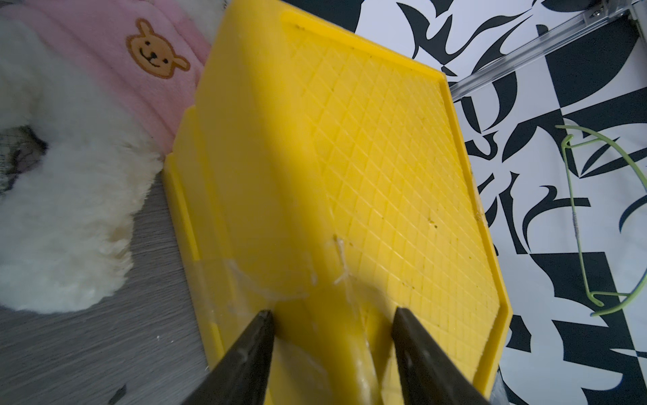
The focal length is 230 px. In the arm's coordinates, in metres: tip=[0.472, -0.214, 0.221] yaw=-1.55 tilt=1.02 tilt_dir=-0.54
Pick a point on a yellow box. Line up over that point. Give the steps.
Yellow box: at (324, 203)
Spot straight below the gripper: (329, 322)
Gap right in the picture ≈ -0.024 m
Gap up in the picture ≈ 0.038 m
Picture right, in the arm's axes = (cos(yaw), sin(yaw)) = (cos(-1.55), sin(-1.55)) = (0.021, -1.000)
Picture up, in the arm's axes = (-sin(yaw), cos(yaw)) = (1.000, 0.021)
Move = gap right · picture right + gap up · picture up = -0.024 · (0.021, -1.000) + 0.038 · (1.000, 0.021) = (0.037, 0.025) m
Target = tip + move = (0.472, -0.214) + (0.037, 0.025) = (0.509, -0.189) m
Distance to move = √(0.037² + 0.025²) = 0.045 m
Lined up to begin with (within 0.02 m)? 0.045 ≥ 0.02, so no
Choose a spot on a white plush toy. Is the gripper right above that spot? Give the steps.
White plush toy: at (88, 108)
Spot straight below the gripper: (329, 322)
Gap right in the picture ≈ -0.110 m
Gap up in the picture ≈ 0.114 m
Picture right, in the arm's axes = (cos(yaw), sin(yaw)) = (cos(-1.55), sin(-1.55)) = (0.021, -1.000)
Picture up, in the arm's axes = (-sin(yaw), cos(yaw)) = (1.000, 0.021)
Move = gap right · picture right + gap up · picture up = -0.110 · (0.021, -1.000) + 0.114 · (1.000, 0.021) = (0.112, 0.112) m
Target = tip + move = (0.472, -0.214) + (0.112, 0.112) = (0.584, -0.102) m
Distance to move = √(0.112² + 0.112²) = 0.158 m
Lined up (within 0.02 m)? 0.158 ≥ 0.02, so no
